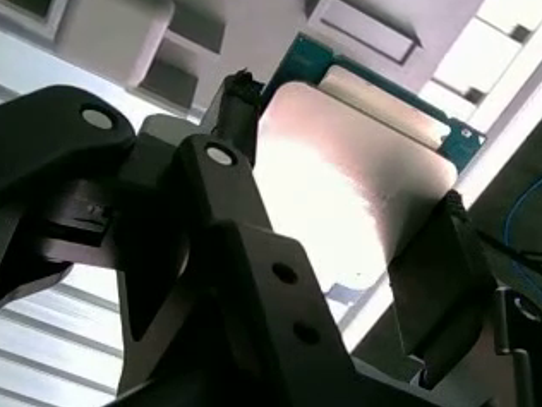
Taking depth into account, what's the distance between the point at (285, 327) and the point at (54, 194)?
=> 1.7 inches
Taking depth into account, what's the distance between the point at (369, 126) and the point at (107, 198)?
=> 2.5 inches
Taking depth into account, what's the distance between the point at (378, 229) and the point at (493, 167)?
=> 10.5 inches
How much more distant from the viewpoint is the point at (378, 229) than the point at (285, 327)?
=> 2.9 inches
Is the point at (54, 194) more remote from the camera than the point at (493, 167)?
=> no
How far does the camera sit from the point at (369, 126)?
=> 5.8 inches
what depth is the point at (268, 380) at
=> 2.9 inches
